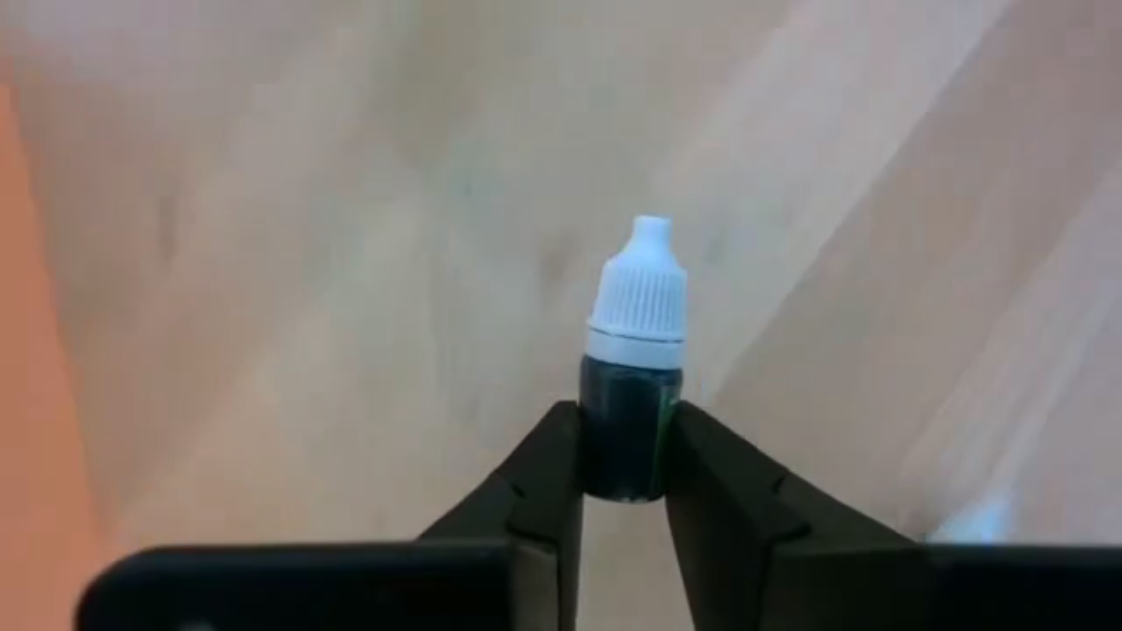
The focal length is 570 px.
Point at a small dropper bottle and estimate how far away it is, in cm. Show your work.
Position in the image: (637, 323)
Edge pixels: (621, 499), (643, 216)
Size in the image = sqrt((643 - 621)^2 + (499 - 216)^2) = 284 px
Real size ≈ 5.0 cm
Distance from the camera = focal length * real size / size in the image = 570 * 5.0 / 284 = 10.0 cm
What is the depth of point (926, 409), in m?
0.146
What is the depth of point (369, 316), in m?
0.143
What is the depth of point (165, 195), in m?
0.145
